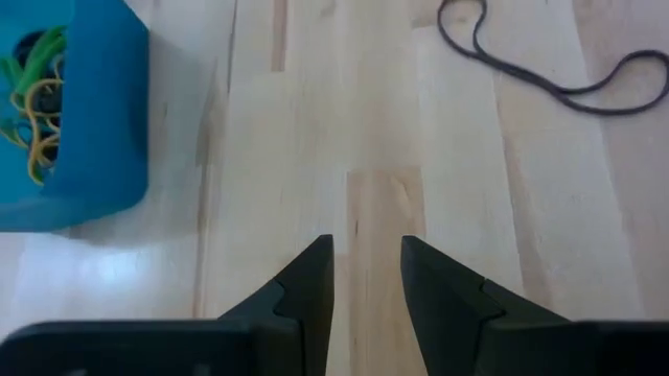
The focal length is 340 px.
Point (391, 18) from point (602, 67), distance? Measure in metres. 0.124
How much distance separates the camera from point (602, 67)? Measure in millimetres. 177
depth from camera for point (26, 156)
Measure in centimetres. 26.3
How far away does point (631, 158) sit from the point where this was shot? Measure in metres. 0.163
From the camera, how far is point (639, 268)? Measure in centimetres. 15.1
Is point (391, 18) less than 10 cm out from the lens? no
